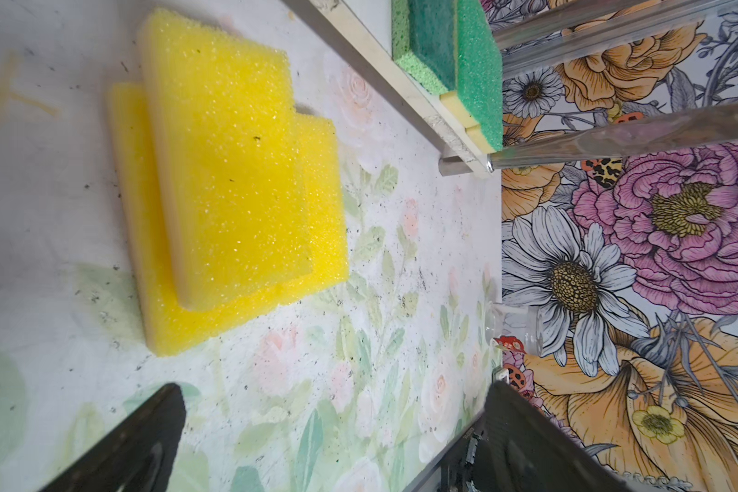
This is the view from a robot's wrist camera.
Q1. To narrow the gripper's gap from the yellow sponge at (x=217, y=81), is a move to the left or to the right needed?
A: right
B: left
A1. B

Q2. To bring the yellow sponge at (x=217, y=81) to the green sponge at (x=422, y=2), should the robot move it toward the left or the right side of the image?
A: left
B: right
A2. B

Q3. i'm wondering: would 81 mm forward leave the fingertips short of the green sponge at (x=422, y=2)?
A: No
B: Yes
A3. B

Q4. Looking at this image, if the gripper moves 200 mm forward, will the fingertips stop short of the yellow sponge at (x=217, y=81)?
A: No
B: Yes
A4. A

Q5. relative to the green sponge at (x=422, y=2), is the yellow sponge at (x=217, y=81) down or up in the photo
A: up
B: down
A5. B

